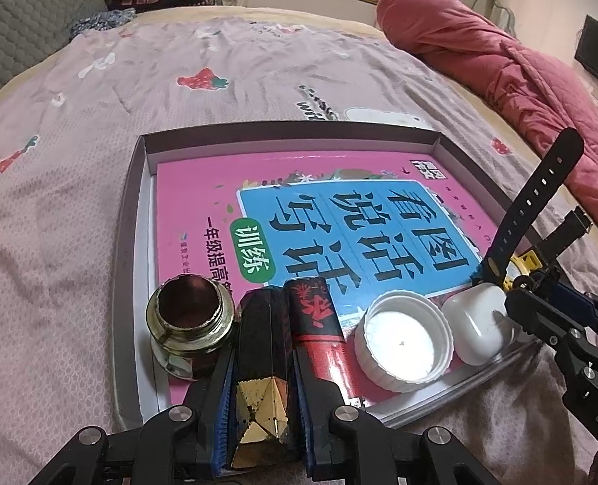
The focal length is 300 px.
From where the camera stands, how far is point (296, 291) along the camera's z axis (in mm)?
147

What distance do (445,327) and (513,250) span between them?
0.215 ft

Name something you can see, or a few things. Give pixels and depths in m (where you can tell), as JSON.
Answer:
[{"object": "small glass jar", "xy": [190, 322]}, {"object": "white earbud case", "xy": [475, 329], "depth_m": 0.138}, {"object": "white cap", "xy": [404, 341], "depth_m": 0.140}, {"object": "red quilt", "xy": [531, 75]}, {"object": "pink printed sheet", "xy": [42, 217], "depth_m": 0.164}, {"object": "shallow box tray", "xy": [133, 217], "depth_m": 0.159}]

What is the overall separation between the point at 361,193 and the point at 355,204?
0.054 feet

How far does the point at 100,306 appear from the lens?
134 mm

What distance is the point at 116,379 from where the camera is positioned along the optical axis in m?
0.086

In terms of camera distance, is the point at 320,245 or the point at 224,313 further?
the point at 320,245

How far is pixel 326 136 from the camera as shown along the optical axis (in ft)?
0.854

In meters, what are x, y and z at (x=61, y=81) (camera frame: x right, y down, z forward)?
(-0.379, -0.290, 0.333)

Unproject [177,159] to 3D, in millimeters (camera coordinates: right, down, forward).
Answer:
(-95, -69, 222)

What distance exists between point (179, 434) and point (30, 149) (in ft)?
1.033

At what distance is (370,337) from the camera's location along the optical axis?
0.454ft

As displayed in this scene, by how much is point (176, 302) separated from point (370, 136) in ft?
0.786

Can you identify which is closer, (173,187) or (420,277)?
(420,277)

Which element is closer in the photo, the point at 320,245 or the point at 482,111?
the point at 320,245

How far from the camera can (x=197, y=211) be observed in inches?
7.54

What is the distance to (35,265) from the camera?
13.7 centimetres

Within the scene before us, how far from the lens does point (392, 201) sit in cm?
23.3
